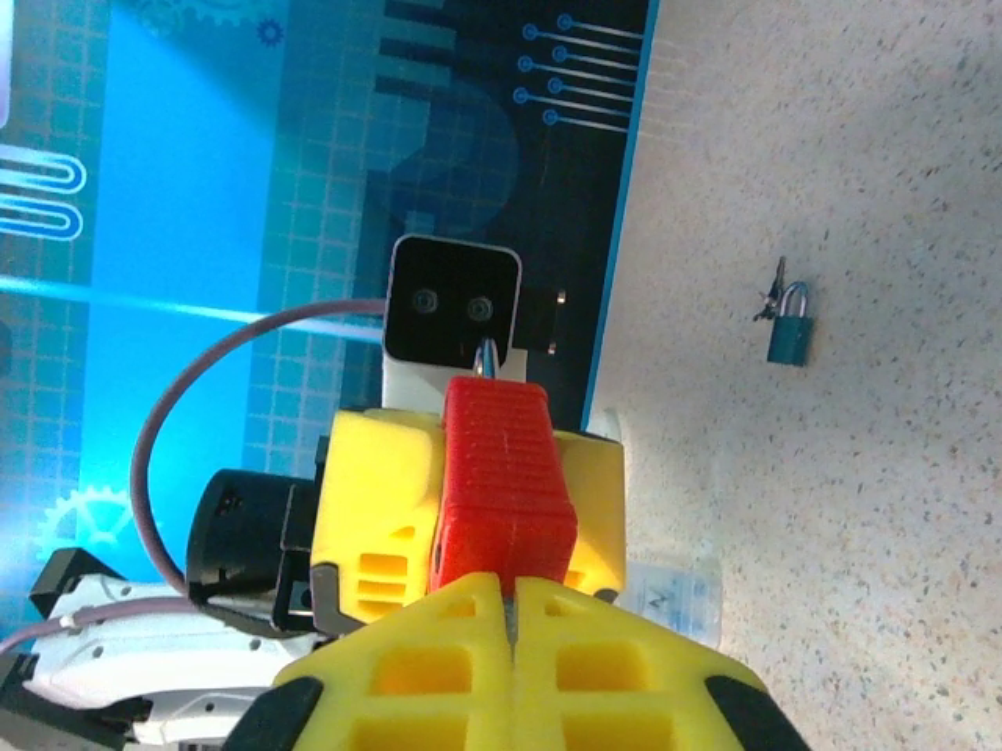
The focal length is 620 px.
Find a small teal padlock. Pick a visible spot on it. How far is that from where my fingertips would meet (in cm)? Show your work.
Where the fingertips would meet: at (512, 609), depth ≈ 9.3 cm
Small teal padlock: at (791, 329), depth ≈ 30.1 cm
Forward = object depth - fingertip depth = 30.1 - 9.3 = 20.8 cm
Right of the fingertips ≈ 14.1 cm
Down from the fingertips ≈ -6.1 cm
Distance = √(forward² + right² + down²) = √(20.8² + 14.1² + (-6.1)²) = 25.9 cm
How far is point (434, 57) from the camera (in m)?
0.713
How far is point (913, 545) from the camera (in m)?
0.218
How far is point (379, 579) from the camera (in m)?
0.131
